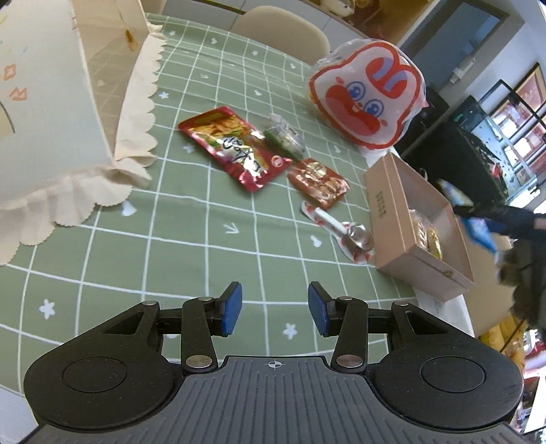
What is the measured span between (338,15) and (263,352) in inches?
61.52

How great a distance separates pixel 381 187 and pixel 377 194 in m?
0.01

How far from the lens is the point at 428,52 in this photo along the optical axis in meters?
2.08

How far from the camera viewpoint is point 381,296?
0.961 feet

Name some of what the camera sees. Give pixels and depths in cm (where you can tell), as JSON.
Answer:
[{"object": "small clear-and-green wrapped snack", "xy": [285, 136]}, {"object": "white-and-red rabbit-face bag", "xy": [369, 95], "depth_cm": 40.7}, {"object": "long red snack packet", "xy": [235, 146], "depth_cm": 28.3}, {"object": "pink cardboard box", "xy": [392, 218], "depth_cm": 32.5}, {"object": "white-and-red wrapper", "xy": [341, 232], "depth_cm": 31.6}, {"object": "orange-red packet", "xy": [319, 182], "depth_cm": 32.9}]

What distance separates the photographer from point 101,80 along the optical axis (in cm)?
25.6

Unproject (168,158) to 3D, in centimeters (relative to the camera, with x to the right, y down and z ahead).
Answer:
(-11.2, -7.1, 25.0)

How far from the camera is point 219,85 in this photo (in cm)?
37.6

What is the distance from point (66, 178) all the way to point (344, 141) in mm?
465

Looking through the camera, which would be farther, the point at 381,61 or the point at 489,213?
the point at 381,61

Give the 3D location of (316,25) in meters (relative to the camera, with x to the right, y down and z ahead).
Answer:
(0.222, -1.036, 1.013)

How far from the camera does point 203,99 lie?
0.34 meters

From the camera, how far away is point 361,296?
0.910ft

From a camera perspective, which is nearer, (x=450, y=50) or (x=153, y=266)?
(x=153, y=266)

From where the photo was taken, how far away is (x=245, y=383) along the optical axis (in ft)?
0.17

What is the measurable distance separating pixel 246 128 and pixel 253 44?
0.35 metres

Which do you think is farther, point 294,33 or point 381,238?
point 294,33

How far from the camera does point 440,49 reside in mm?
1925
